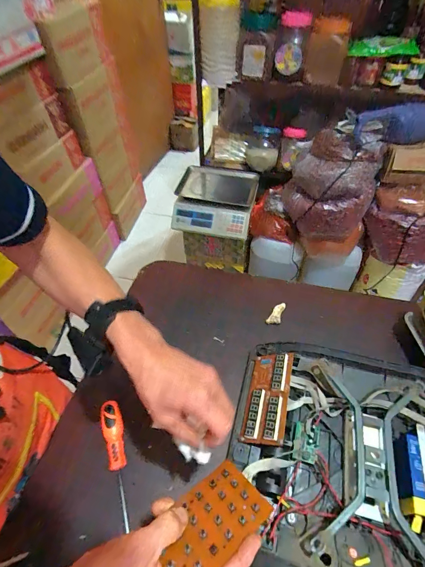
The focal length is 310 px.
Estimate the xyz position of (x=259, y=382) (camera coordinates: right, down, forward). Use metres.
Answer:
(0.081, 0.171, 0.536)

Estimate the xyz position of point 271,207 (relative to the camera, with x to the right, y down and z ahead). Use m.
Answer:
(0.246, -0.318, 1.290)

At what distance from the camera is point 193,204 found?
4.346ft

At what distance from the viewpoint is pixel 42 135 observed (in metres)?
1.33

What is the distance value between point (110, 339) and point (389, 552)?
0.44m

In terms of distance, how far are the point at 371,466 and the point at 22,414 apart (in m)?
0.49

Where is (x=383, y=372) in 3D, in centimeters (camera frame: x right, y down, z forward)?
(29.8, 15.6, 54.0)

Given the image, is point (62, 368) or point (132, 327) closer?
point (132, 327)

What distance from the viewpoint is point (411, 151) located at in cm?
104.0

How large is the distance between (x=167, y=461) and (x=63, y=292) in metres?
0.32

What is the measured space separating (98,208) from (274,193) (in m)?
0.91

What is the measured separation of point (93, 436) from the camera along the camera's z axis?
21.07 inches

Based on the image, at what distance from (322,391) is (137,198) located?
160.7 centimetres

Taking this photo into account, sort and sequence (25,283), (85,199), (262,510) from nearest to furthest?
(262,510) → (25,283) → (85,199)

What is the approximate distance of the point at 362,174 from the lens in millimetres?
1044

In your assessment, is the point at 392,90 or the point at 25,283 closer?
the point at 25,283

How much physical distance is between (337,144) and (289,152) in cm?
23.2

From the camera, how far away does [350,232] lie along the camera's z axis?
3.806ft

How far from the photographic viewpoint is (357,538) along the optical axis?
404 millimetres

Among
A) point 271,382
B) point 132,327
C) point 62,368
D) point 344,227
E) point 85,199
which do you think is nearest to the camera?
point 132,327

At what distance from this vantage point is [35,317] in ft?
3.34

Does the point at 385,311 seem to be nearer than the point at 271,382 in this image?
No

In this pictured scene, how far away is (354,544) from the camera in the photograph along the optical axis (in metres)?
0.40
